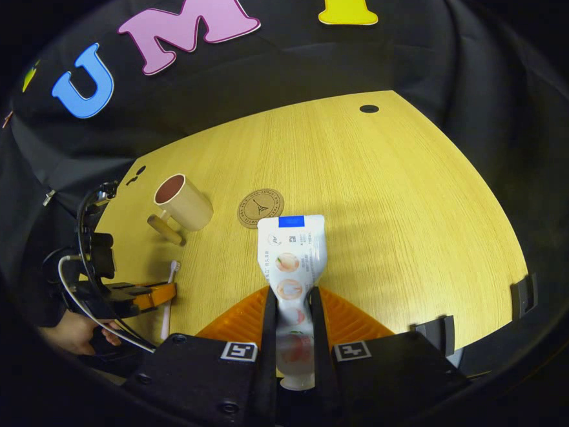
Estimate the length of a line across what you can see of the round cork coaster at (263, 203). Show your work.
Actual span ≈ 9.2 cm
Opposite edges: (238, 218), (281, 195)
Apparent span = √((281 - 238)² + (218 - 195)²) = 49 px
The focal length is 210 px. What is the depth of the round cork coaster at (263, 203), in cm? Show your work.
Distance = focal length · actual span / apparent span = 210 · 9.2 / 49 = 39.4 cm
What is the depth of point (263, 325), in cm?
9.0
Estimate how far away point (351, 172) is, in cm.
36.7
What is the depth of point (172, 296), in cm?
27.5
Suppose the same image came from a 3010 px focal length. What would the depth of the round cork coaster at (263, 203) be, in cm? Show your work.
Distance = focal length · actual span / apparent span = 3010 · 9.2 / 49 = 565.1 cm
